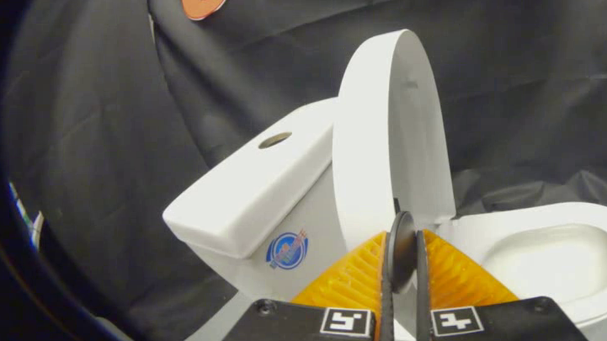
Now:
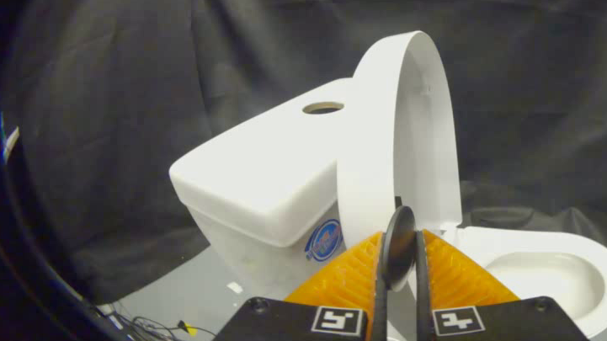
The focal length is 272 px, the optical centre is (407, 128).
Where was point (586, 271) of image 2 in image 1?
[603, 238]
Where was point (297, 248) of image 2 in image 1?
[257, 259]
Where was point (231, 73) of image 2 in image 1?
[219, 123]
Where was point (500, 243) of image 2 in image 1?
[500, 227]
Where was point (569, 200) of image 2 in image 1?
[576, 164]
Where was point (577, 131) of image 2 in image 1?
[561, 95]
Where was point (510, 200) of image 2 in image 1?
[519, 178]
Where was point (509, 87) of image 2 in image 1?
[478, 69]
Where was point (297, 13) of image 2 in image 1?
[258, 51]
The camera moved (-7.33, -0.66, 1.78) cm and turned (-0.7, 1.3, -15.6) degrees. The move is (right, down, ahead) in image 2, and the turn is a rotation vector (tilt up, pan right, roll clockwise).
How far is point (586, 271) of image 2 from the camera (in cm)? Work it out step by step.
Match in image 1: (603, 238)
Lens distortion: too large to triangulate
Estimated depth ≈ 38.4 cm
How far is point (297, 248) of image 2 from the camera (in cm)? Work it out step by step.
Match in image 1: (257, 259)
Lens distortion: too large to triangulate
Estimated depth ≈ 14.8 cm
